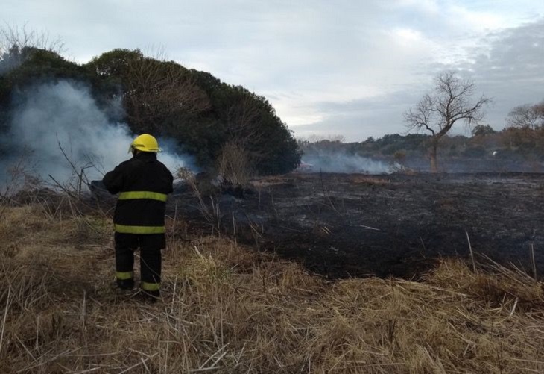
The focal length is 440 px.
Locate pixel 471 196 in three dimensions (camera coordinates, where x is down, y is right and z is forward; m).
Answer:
(0.30, 6.16, 13.71)

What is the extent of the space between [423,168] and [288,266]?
3976 centimetres

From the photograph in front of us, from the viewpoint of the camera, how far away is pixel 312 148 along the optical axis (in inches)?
2434

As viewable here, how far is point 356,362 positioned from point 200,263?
8.31ft

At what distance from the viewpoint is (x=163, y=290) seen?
4.70 metres

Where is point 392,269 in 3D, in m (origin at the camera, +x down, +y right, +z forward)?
(1.02, 1.50, 5.54)

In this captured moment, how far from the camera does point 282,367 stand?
3154mm

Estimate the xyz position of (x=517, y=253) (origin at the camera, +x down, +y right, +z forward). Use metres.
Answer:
(0.92, 3.41, 6.17)

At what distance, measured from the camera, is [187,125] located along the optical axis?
19.7 meters

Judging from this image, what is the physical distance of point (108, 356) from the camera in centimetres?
321

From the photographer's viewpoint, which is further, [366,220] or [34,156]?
[34,156]

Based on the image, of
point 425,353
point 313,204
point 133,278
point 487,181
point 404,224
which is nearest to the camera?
point 425,353

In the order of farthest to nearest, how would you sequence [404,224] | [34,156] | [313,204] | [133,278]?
[34,156] > [313,204] > [404,224] > [133,278]

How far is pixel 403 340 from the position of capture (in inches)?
131

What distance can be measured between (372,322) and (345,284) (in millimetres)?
1090

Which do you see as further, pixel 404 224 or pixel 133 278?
pixel 404 224

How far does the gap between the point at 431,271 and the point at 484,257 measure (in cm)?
106

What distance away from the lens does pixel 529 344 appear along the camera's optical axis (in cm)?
343

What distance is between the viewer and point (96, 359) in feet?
10.4

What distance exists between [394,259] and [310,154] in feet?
169

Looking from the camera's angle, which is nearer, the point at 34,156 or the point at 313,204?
the point at 313,204

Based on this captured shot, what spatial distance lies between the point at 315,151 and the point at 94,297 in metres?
56.0

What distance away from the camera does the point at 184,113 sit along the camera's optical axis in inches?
783
